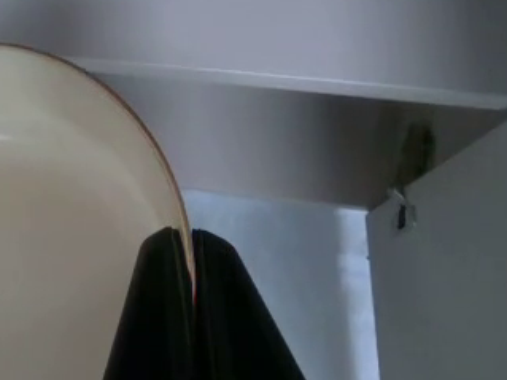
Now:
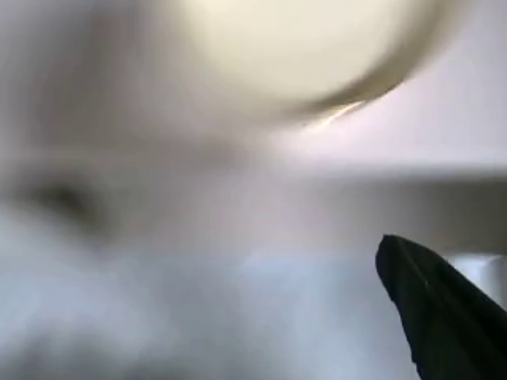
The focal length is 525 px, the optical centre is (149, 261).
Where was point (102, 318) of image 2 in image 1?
hidden
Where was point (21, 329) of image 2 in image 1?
out of view
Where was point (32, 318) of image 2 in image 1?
out of view
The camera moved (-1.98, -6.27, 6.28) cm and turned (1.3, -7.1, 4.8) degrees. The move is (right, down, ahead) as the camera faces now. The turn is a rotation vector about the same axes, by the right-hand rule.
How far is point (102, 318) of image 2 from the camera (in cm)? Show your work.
In image 1: hidden, so can't triangulate
Depth ≈ 71.4 cm
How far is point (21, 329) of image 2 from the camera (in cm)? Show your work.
In image 1: out of view, so can't triangulate
Depth ≈ 74.1 cm
